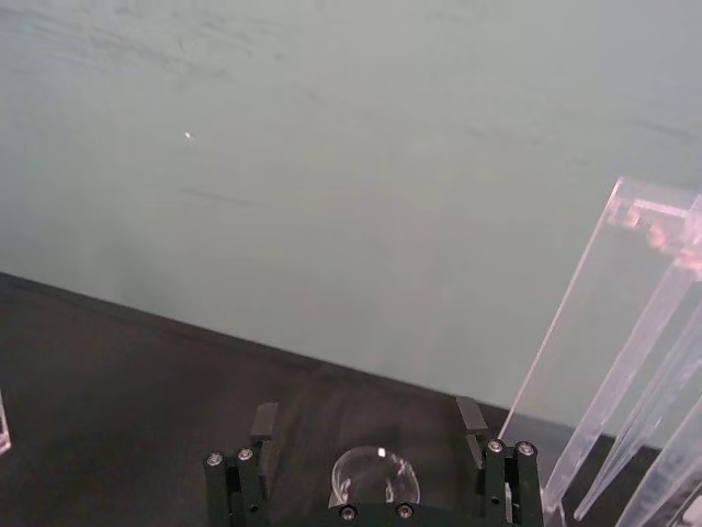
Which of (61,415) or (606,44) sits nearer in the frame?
(61,415)

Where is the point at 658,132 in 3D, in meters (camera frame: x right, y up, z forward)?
(0.390, 0.167, 0.539)

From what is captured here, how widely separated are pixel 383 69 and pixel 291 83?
130 mm

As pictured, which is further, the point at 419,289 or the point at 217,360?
the point at 419,289

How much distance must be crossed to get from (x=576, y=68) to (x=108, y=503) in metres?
0.65

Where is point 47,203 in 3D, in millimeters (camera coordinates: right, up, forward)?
(-532, 108, 754)

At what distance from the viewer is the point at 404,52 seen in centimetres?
55.8

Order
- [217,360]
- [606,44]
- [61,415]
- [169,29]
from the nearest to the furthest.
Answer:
1. [61,415]
2. [217,360]
3. [606,44]
4. [169,29]

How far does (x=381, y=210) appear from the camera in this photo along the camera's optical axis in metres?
0.66

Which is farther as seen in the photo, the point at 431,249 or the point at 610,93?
the point at 431,249

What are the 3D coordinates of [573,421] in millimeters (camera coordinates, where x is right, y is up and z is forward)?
(399, -278, 763)

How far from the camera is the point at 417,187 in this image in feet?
2.07

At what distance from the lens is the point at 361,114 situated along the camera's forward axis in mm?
603

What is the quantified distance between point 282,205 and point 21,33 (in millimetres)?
462

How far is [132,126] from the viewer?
2.199ft

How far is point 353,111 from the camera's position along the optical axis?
1.978ft

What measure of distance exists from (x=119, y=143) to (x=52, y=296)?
29.4cm

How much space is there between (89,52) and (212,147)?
223 mm

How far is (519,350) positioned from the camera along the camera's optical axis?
0.72 m

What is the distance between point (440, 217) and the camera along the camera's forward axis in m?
0.65

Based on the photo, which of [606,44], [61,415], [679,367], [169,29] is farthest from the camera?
[679,367]

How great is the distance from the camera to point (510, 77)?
0.55m

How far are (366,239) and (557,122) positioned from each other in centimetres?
31.0
